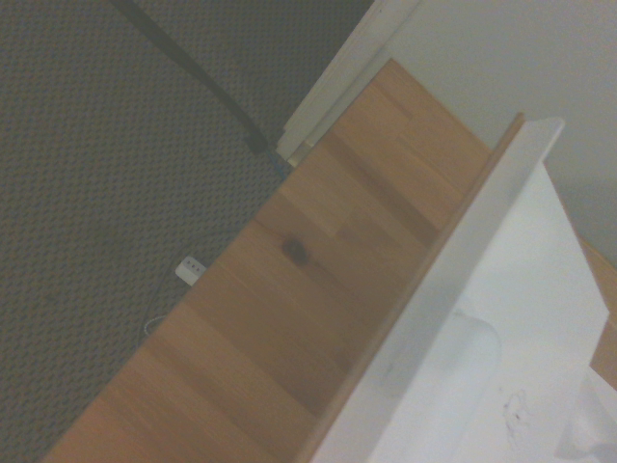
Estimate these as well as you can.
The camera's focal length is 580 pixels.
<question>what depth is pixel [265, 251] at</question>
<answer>50.9cm.</answer>
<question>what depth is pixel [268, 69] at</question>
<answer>141.2cm.</answer>
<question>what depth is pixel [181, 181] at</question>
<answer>130.0cm.</answer>
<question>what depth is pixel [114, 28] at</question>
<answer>133.6cm.</answer>
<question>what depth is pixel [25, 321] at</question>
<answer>111.6cm.</answer>
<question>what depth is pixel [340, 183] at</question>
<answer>56.0cm.</answer>
